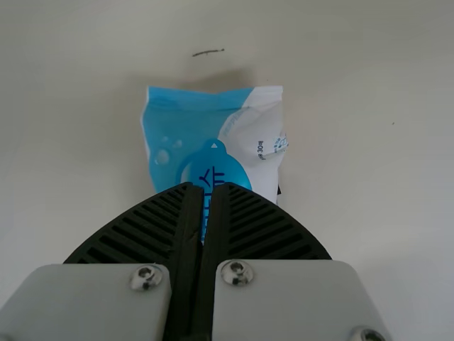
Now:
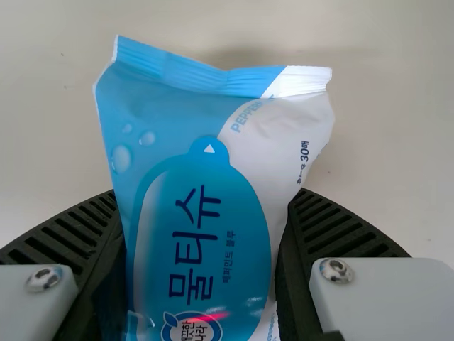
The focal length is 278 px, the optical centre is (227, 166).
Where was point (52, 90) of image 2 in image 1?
[44, 91]
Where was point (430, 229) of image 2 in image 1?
[348, 98]
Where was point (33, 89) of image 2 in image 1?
[29, 95]
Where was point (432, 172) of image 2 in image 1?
[339, 58]
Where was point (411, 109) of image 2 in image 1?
[312, 15]
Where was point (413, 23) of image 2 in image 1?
out of view
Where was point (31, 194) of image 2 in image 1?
[62, 172]
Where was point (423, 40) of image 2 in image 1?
out of view
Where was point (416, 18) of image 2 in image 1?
out of view
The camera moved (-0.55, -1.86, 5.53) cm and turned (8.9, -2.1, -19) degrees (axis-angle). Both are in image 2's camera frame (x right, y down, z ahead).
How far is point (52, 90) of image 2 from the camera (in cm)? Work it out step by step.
Match in image 1: (44, 91)
Lens distortion: small
With the camera's turn undone = (44, 91) rotated by (-8.9, 2.1, 19) degrees = (91, 86)
Shift in x = 91 − 52 = 39 px
Pixels from centre = 91 − 227 = -136 px
Depth = (focal length × move right − pixels from centre × move ahead) ÷ shift = (278 × (-0.55) − (-136) × 5.53) ÷ 39 = (-152.9 − (-752.08)) ÷ 39 = 599.18 ÷ 39 = 15.4 cm
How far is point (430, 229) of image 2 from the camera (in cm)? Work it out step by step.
Match in image 1: (348, 98)
Lens distortion: small
With the camera's turn undone = (348, 98) rotated by (-8.9, 2.1, 19) degrees = (367, 185)
Shift in x = 367 − 430 = -63 px
Pixels from centre = 367 − 227 = 140 px
Depth = (focal length × move right − pixels from centre × move ahead) ÷ shift = (278 × (-0.55) − 140 × 5.53) ÷ (-63) = (-152.9 − 774.2) ÷ (-63) = -927.1 ÷ (-63) = 14.7 cm
